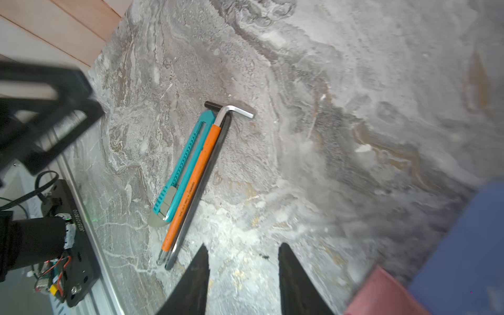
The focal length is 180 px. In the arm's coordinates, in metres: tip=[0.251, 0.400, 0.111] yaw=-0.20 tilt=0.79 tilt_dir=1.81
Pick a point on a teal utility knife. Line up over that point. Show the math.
Teal utility knife: pixel (170, 196)
Going straight down, the gripper lands at: (274, 227)
Gap right in the image ≈ -0.126 m
Gap up in the image ≈ 0.031 m
Image right, in the arm's axes = (cos(yaw), sin(yaw)) = (cos(-0.20), sin(-0.20)) = (0.980, -0.199)
Image up, in the arm's axes = (-sin(yaw), cos(yaw)) = (0.199, 0.980)
Move = gap right · image right + gap up · image up = -0.126 · (0.980, -0.199) + 0.031 · (0.199, 0.980) = (-0.117, 0.055) m
New position = tip + move = (0.251, 0.400) + (-0.117, 0.055) = (0.134, 0.455) m
Length of the move = √((-0.117)² + 0.055²) = 0.129 m
Lined up before moving (within 0.02 m)? 0.129 ≥ 0.02, so no
